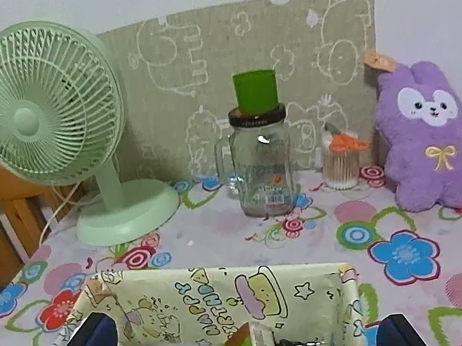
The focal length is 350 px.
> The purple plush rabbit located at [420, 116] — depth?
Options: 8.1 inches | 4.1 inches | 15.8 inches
15.8 inches
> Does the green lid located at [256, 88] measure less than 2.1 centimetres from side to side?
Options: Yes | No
No
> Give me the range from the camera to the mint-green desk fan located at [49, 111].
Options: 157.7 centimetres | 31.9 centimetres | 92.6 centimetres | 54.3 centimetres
31.9 centimetres
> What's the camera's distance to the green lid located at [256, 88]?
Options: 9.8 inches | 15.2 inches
15.2 inches
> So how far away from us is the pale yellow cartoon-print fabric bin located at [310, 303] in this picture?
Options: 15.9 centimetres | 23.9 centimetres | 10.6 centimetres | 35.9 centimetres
23.9 centimetres
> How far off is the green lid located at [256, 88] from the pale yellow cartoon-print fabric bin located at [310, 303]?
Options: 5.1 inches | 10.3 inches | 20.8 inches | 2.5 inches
10.3 inches
